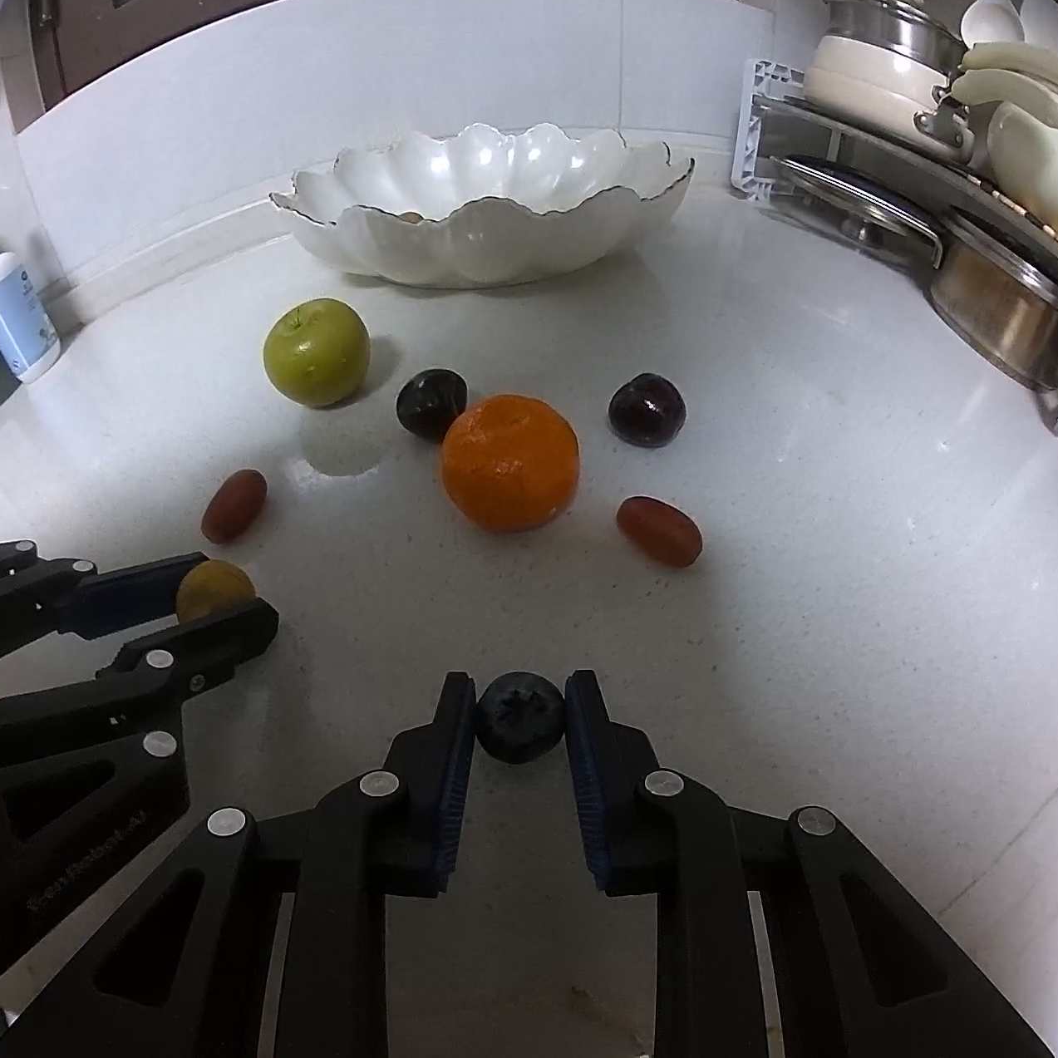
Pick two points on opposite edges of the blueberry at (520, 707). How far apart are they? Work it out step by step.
Actual size ≈ 2.2 cm
Edge pixels: (520, 671), (520, 764)
Size in pixels = 764 - 671 = 93 px
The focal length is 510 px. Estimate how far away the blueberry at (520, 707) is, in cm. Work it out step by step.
Depth = focal length × actual size / size in pixels = 510 × 2.2 / 93 = 12.1 cm
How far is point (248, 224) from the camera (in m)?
0.359
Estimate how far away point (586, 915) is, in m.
0.104
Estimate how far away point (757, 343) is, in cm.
23.9
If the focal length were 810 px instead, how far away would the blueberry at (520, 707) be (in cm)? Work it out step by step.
Depth = focal length × actual size / size in pixels = 810 × 2.2 / 93 = 19.2 cm
